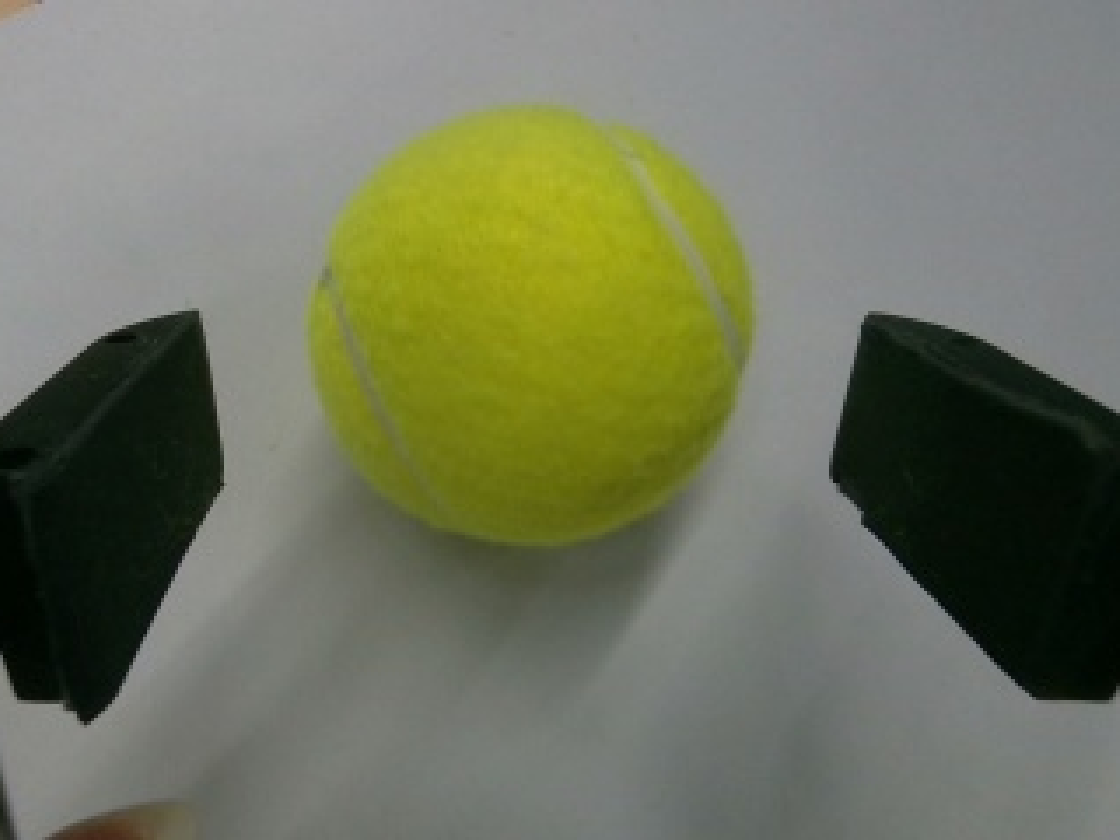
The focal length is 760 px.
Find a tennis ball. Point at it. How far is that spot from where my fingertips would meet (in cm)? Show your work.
Where the fingertips would meet: at (513, 387), depth: about 10.8 cm
Tennis ball: at (533, 302), depth: about 8.9 cm
Forward = object depth - fingertip depth = 8.9 - 10.8 = -1.9 cm
Right of the fingertips: about 0.2 cm
Down from the fingertips: about -0.9 cm
Distance = sqrt(forward^2 + right^2 + down^2) = sqrt((-1.9)^2 + 0.2^2 + (-0.9)^2) = 2.1 cm
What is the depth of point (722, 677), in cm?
13.0
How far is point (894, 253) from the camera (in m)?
0.182
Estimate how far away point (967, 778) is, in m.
0.126
